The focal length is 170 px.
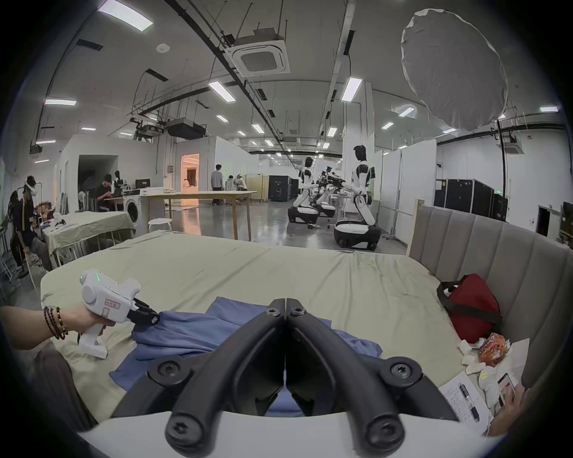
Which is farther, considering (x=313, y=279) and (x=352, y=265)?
(x=352, y=265)

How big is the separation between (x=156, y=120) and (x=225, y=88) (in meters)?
4.200

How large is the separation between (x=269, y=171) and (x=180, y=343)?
8359 mm

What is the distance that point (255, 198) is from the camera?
26.216 feet

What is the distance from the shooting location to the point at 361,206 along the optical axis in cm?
234.3

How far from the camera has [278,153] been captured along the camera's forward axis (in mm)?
7752

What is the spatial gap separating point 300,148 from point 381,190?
19.657ft

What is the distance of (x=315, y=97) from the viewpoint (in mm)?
5745

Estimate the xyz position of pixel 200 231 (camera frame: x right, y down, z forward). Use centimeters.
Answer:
(-178.0, 4.8, 319.3)

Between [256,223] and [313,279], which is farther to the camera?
[256,223]

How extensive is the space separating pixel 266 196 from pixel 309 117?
475.6cm

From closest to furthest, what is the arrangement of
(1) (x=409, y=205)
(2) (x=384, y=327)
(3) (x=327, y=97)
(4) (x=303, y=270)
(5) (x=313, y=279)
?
(2) (x=384, y=327) → (5) (x=313, y=279) → (4) (x=303, y=270) → (1) (x=409, y=205) → (3) (x=327, y=97)

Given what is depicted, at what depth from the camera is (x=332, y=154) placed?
778.5 centimetres

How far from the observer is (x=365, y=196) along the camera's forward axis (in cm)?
232.1

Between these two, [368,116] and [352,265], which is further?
[368,116]

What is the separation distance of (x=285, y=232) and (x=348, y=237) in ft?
4.219

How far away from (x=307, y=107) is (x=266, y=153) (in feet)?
10.057

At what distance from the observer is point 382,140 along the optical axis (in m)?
6.939

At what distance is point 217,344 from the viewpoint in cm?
31.7

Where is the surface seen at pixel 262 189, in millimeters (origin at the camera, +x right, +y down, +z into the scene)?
(-1141, -1881, 7878)

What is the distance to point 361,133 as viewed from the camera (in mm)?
4940

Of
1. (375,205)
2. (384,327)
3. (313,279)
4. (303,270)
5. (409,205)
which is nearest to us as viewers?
(384,327)

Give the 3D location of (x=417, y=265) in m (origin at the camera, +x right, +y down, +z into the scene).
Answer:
(0.728, 0.204, 0.745)
